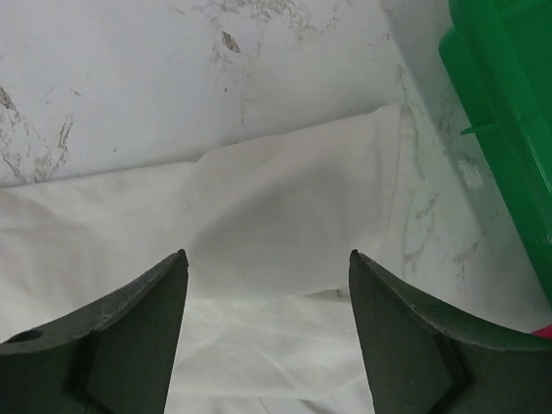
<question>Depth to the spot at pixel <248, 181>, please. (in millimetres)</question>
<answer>around 199mm</answer>
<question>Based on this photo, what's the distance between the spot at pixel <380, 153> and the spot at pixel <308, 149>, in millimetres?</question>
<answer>around 37mm</answer>
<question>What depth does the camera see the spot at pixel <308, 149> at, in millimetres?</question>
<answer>around 197mm</answer>
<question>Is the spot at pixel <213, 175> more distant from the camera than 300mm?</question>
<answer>nope</answer>
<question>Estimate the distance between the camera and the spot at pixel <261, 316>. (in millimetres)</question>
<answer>around 209mm</answer>
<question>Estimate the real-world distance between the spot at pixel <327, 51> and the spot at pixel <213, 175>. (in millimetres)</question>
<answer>around 89mm</answer>
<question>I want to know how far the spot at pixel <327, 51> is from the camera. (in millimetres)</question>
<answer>around 202mm</answer>
